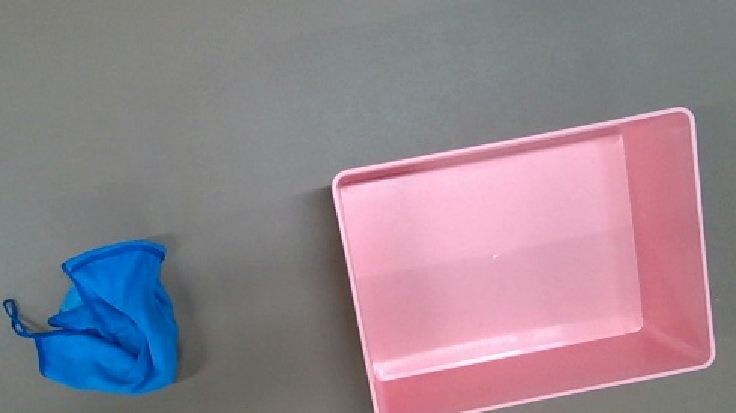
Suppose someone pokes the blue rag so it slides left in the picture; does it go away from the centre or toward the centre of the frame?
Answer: Away from the centre
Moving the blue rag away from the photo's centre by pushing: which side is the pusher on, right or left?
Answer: Right
